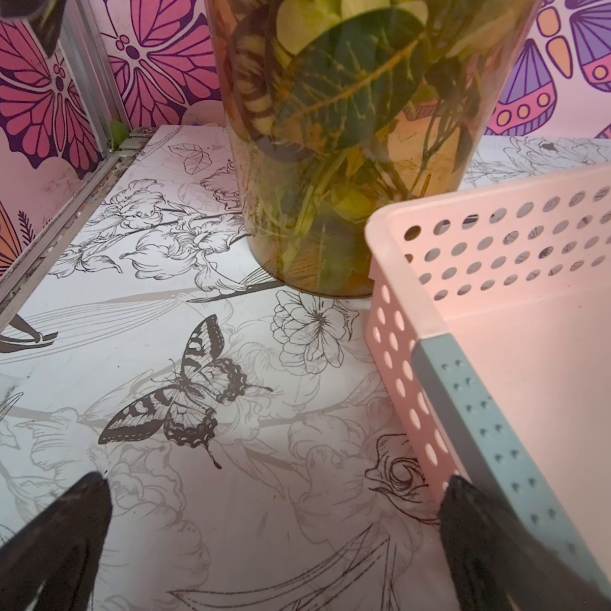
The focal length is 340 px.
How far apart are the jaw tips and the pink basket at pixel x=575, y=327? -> The pink basket lies roughly 21.0 cm from the fingertips.
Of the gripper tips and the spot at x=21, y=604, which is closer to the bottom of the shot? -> The spot at x=21, y=604 is closer to the bottom edge than the gripper tips.
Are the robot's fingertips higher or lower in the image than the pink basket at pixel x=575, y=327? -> In the image, the robot's fingertips appear lower than the pink basket at pixel x=575, y=327.
